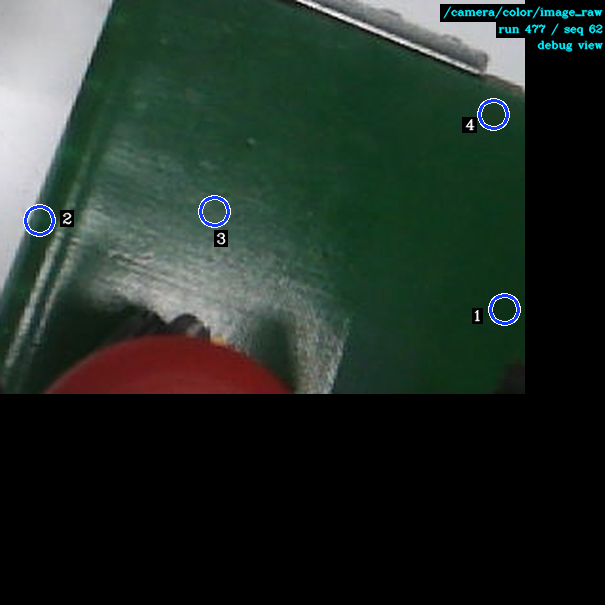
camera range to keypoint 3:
19 cm.
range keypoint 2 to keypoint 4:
10 cm.
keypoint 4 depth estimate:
20 cm.
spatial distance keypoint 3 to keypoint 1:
7 cm.
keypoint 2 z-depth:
18 cm.
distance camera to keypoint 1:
20 cm.
